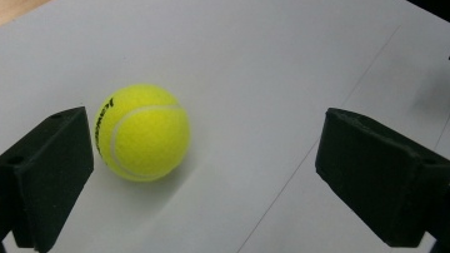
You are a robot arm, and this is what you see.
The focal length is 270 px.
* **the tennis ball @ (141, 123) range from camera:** 0.163 meters.
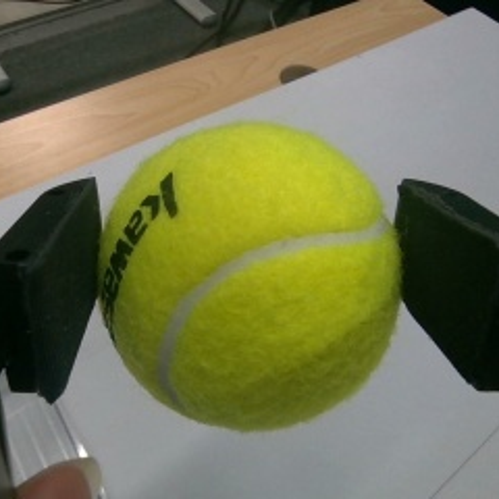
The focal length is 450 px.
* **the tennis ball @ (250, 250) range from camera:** 0.067 meters.
